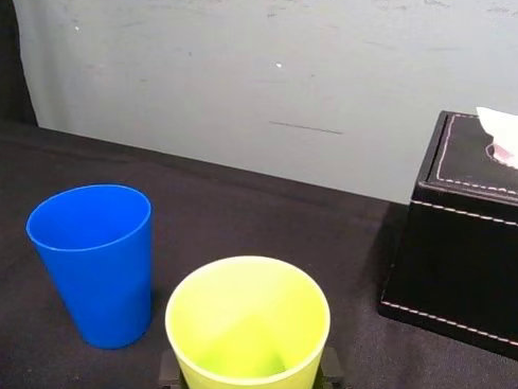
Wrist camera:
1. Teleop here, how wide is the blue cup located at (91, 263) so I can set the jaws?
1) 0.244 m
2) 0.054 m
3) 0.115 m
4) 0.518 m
2)
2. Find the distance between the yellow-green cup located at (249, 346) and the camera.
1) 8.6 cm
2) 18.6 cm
2)
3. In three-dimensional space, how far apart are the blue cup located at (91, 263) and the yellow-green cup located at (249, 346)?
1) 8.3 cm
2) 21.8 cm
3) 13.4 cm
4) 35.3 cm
1)
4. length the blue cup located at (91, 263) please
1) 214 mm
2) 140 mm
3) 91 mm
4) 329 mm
3)
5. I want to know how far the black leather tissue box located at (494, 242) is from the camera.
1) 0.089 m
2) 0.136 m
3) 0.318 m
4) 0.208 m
4)
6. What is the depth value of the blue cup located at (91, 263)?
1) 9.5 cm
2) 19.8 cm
2)
